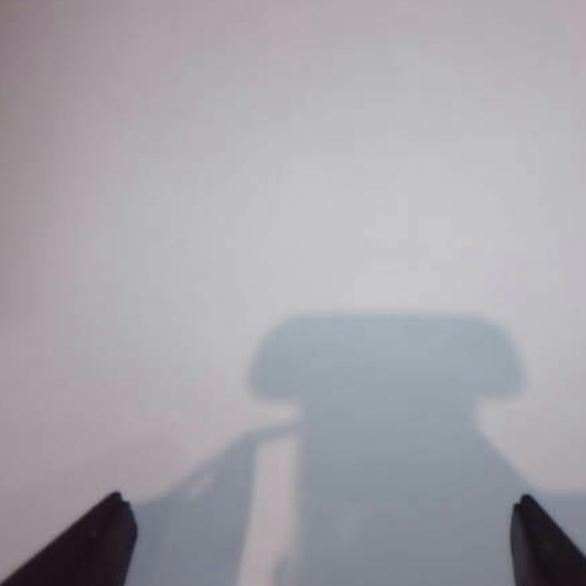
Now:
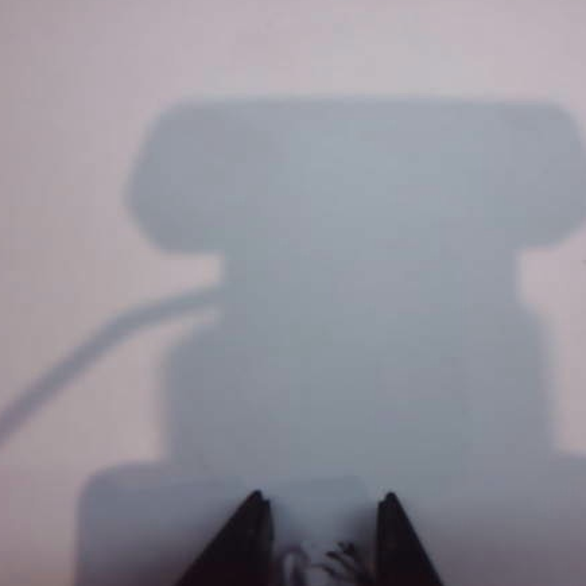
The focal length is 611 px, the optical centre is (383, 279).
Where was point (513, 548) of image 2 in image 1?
out of view
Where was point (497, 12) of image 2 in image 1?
[404, 344]
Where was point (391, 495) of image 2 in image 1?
on the gripper
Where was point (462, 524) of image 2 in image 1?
out of view
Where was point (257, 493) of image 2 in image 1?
on the gripper
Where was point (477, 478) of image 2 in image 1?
out of view
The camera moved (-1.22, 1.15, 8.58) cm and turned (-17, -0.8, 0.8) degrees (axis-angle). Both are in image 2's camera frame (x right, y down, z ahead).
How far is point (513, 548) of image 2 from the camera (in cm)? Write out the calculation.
Match in image 1: out of view, so can't triangulate
Depth by eye ≈ 11.1 cm
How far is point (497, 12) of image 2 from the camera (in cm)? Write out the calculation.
Match in image 1: (404, 344)
Lens distortion: small
Corrected for the turn = (404, 344) rotated by (17, 0.8, -0.8) degrees = (413, 161)
Shift in y = 161 - 12 = 149 px
Pixels from centre = 161 - 279 = -118 px
Depth = (focal length * move down - pixels from centre * move ahead) / shift = (611 * 1.15 - (-118) * 8.58) / 149 = (702.65 - (-1012.44)) / 149 = 1715.09 / 149 = 11.5 cm
